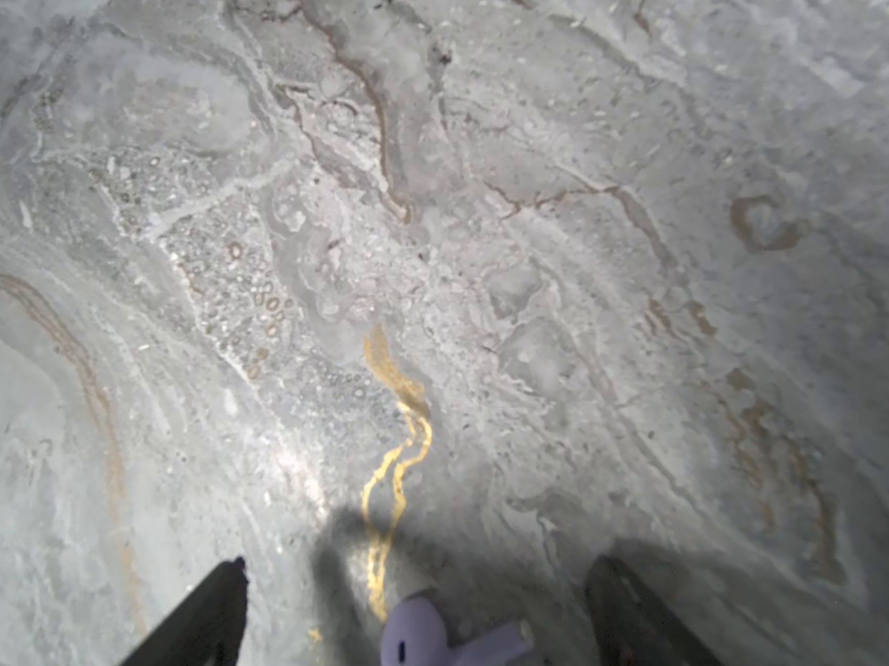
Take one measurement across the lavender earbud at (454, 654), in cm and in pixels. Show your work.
True span: about 2.7 cm
Edge pixels: (382, 637), (498, 665)
Span in pixels = sqrt((498 - 382)^2 + (665 - 637)^2) = 119 px
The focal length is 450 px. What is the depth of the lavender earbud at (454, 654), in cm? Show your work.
Distance from the camera = focal length * true span / span in pixels = 450 * 2.7 / 119 = 10.2 cm
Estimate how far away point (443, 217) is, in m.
0.121
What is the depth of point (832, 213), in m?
0.098
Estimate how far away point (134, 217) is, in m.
0.148
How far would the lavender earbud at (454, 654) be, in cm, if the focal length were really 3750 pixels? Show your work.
Distance from the camera = focal length * true span / span in pixels = 3750 * 2.7 / 119 = 85.1 cm
